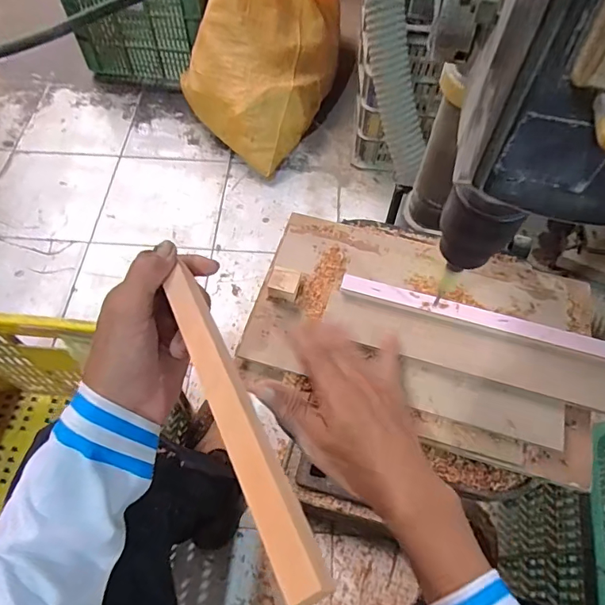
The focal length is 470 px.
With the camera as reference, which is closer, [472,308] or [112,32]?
[472,308]

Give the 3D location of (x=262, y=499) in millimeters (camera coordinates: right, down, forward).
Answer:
(-19, 92, 215)

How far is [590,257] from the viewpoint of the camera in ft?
3.332

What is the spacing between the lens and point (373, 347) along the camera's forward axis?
0.416 m

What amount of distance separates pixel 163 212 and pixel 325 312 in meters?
0.820

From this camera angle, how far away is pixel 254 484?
0.220m

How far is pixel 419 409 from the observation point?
0.406 meters

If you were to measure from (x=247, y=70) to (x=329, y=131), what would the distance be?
28.1 centimetres

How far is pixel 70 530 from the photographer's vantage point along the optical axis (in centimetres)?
28.2

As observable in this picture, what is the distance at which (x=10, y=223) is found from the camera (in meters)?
1.107

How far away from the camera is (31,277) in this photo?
3.380 feet

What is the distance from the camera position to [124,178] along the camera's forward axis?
3.887 ft

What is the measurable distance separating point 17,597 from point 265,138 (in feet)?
3.481

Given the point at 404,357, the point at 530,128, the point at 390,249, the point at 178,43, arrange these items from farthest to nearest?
the point at 178,43, the point at 390,249, the point at 404,357, the point at 530,128

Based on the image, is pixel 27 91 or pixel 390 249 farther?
pixel 27 91

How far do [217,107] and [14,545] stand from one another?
110.1 cm

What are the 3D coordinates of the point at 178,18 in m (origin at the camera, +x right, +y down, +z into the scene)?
(-0.327, -0.747, 1.236)

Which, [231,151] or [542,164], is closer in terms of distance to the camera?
[542,164]

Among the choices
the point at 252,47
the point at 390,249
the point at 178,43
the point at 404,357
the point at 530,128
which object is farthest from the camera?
the point at 178,43

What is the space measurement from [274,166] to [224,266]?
0.308m

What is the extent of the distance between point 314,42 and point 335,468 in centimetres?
118.5

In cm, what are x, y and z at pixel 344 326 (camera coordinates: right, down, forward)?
(3.9, 2.2, 42.6)

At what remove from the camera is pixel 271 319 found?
1.449ft
